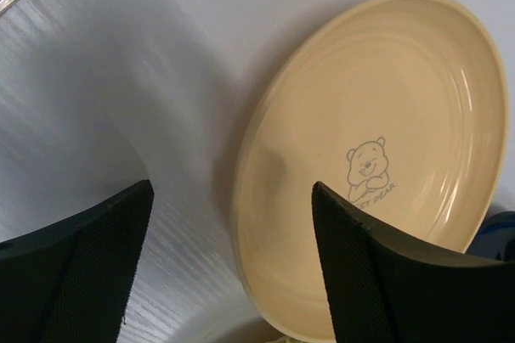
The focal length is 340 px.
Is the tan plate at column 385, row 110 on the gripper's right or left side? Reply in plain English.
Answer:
From what I can see, right.
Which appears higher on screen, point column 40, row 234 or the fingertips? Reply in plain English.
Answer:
In the photo, the fingertips appear higher than point column 40, row 234.
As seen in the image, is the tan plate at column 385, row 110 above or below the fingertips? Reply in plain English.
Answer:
In the image, the tan plate at column 385, row 110 is above the fingertips.
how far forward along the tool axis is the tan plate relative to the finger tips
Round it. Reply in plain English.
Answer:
I'd say 6 cm.
